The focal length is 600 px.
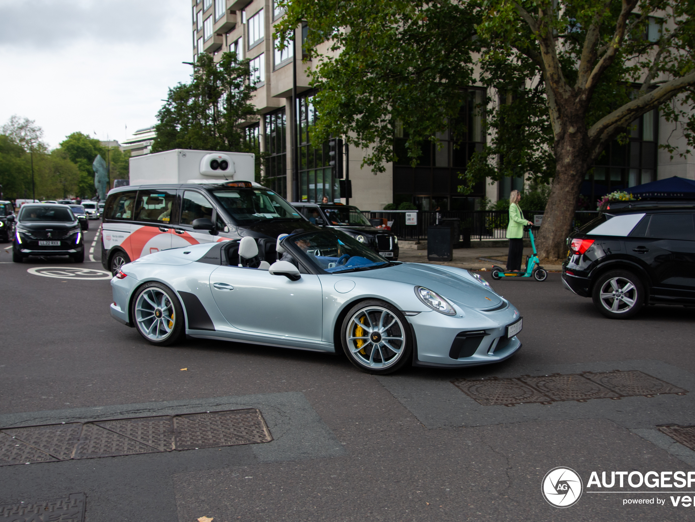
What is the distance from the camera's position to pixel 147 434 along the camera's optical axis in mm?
3927

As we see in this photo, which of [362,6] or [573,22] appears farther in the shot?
[573,22]

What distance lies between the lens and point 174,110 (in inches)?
1485

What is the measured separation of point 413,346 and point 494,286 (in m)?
7.03

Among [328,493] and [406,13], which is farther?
[406,13]

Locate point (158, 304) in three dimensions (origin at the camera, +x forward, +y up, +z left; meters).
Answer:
(6.46, -0.46, 2.03)

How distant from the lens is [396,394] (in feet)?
15.7

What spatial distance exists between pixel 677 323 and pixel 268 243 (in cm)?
541

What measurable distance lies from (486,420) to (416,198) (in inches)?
1130

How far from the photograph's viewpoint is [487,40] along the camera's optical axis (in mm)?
17480

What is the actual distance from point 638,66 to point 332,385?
21837 millimetres

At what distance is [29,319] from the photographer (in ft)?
26.3

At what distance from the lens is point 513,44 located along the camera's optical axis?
16138 mm

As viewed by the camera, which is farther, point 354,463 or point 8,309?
point 8,309

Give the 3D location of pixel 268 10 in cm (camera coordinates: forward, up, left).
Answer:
(3838, 1594, 502)

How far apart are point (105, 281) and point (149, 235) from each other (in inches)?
90.0

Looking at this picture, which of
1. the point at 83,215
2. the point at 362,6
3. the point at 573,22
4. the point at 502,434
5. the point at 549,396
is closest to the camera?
the point at 502,434

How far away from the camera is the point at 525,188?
32249 mm

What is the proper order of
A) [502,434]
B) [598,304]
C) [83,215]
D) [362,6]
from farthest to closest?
[83,215] → [362,6] → [598,304] → [502,434]

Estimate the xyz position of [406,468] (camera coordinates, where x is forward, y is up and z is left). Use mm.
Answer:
(3422, -1172, -331)

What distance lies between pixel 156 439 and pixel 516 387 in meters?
2.83

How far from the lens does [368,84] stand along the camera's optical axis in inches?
677

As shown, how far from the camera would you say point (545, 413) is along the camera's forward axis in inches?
171
